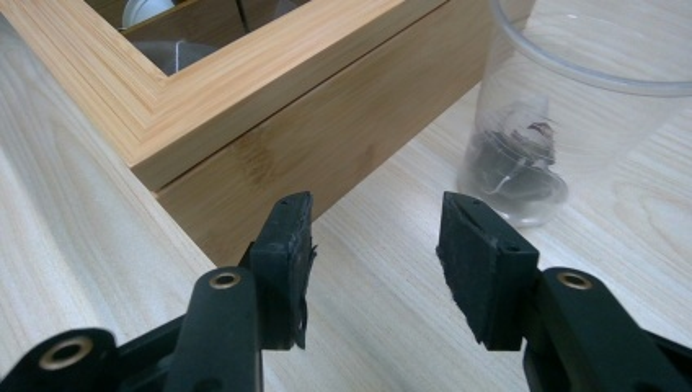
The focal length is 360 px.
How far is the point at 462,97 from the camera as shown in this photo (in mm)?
219

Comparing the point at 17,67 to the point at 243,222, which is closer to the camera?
the point at 243,222

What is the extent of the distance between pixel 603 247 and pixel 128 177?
24.3cm

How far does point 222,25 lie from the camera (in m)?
0.16

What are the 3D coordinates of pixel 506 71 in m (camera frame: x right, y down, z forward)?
(0.050, -0.039, 0.109)

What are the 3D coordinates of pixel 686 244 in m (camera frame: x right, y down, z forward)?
(0.157, 0.022, 0.162)

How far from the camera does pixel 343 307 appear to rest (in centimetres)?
15.2

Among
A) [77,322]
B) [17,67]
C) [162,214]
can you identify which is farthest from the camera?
[17,67]

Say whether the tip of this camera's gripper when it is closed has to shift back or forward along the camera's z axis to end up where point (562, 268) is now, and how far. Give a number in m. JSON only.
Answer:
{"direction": "back", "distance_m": 0.043}

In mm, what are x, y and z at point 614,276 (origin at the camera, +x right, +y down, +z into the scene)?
(119, 35, 155)

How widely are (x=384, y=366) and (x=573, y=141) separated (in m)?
0.10

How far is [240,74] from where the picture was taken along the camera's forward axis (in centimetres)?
10.3

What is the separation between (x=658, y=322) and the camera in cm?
14.4

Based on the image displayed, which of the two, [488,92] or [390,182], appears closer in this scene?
[488,92]

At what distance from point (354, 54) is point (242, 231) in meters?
0.08

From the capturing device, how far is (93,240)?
17.3cm

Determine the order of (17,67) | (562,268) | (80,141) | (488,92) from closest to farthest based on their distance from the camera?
1. (562,268)
2. (488,92)
3. (80,141)
4. (17,67)

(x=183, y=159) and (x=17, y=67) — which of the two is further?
(x=17, y=67)

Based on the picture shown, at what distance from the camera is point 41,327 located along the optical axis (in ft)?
0.50

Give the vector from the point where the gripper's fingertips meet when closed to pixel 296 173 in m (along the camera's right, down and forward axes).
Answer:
(-0.028, -0.017, 0.025)

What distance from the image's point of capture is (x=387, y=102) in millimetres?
155

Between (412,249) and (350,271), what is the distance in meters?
0.03

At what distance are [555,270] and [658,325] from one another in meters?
0.12

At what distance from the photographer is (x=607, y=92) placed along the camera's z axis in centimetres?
8.9

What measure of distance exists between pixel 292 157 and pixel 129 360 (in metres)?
0.08

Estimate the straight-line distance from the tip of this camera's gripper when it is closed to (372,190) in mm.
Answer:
73

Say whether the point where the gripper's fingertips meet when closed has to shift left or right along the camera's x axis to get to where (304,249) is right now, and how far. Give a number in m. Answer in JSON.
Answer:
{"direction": "left", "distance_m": 0.019}
